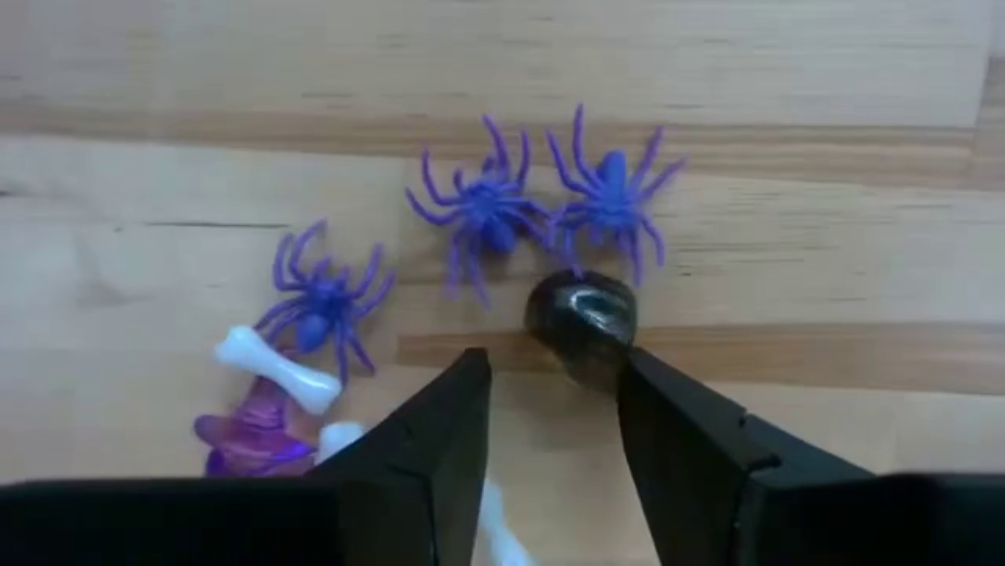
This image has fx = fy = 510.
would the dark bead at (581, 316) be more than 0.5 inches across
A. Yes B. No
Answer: A
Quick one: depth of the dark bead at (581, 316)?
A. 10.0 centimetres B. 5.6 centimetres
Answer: A
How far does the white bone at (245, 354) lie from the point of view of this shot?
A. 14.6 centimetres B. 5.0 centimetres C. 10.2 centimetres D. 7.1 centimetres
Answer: C
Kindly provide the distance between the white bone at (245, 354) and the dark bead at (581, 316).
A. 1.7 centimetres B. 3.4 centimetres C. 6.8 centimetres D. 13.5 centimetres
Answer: C
